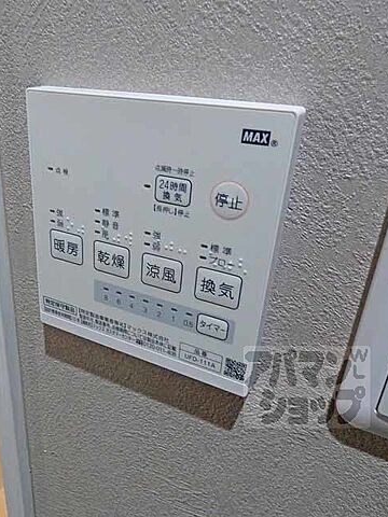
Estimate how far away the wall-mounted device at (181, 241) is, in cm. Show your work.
Edge pixels: (216, 99), (218, 389)
Actual span ≈ 13.4 cm
Span in the image = sqrt((218 - 216)^2 + (389 - 99)^2) = 290 px
Focal length ≈ 370 px
Depth = focal length * actual span / span in the image = 370 * 13.4 / 290 = 17.1 cm
